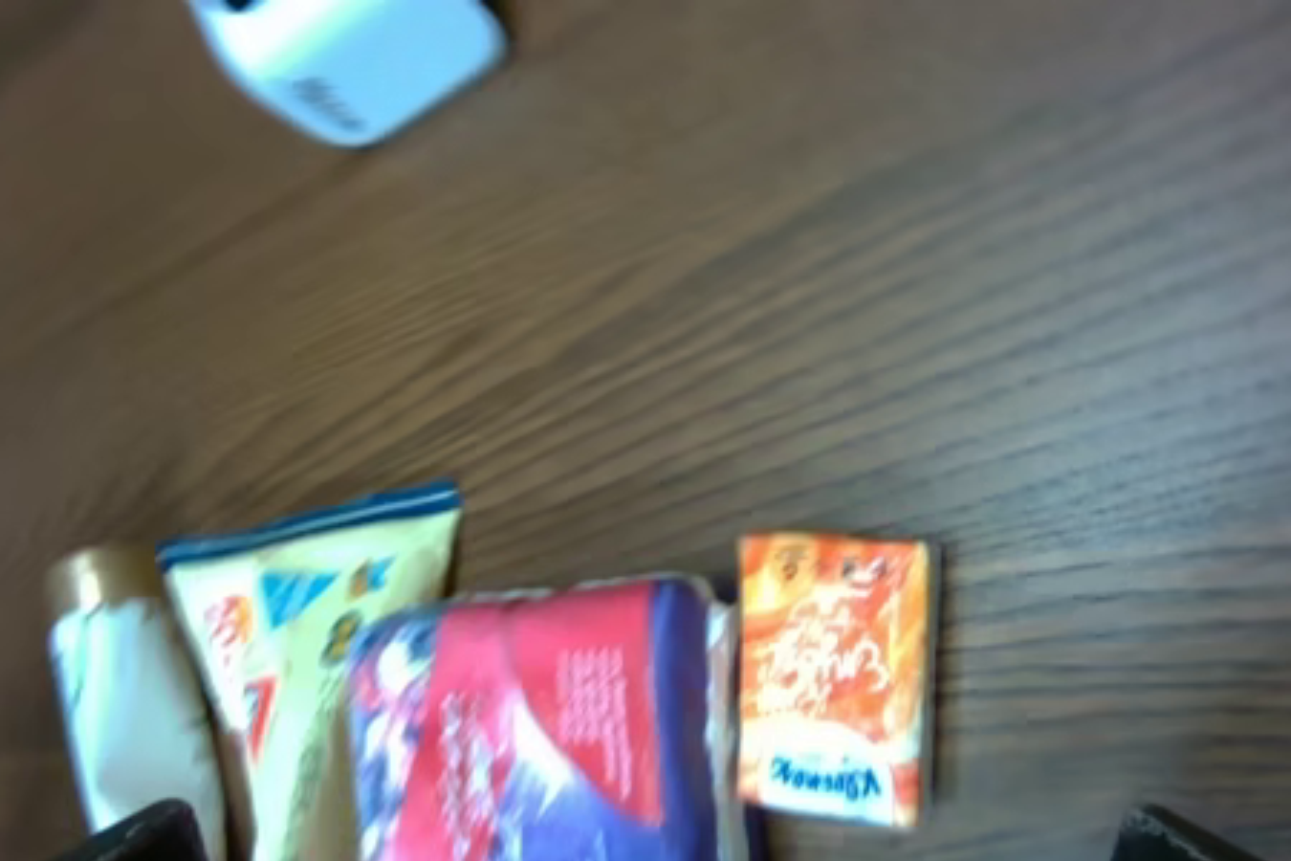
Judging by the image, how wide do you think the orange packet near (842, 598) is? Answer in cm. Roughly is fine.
5 centimeters
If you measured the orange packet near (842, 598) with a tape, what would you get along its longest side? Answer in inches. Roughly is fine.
3 inches
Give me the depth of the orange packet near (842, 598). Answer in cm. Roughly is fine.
24 centimeters
